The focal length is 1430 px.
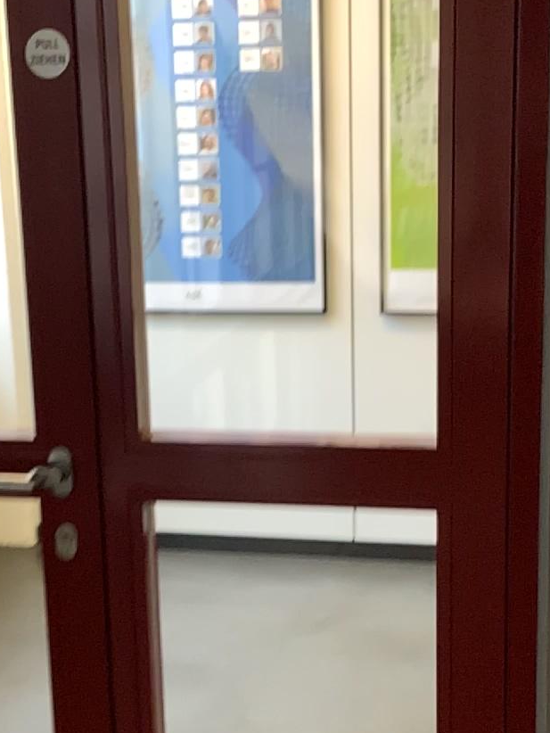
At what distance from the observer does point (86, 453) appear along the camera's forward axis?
1.94 m

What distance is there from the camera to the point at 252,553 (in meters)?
4.86

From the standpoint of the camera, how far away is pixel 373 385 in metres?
4.61

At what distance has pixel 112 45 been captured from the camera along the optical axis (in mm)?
1859

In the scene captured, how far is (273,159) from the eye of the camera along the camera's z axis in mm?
4544

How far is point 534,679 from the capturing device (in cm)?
186

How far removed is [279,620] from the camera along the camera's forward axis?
425 centimetres

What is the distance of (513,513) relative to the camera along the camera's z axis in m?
1.83

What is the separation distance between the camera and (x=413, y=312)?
456 centimetres
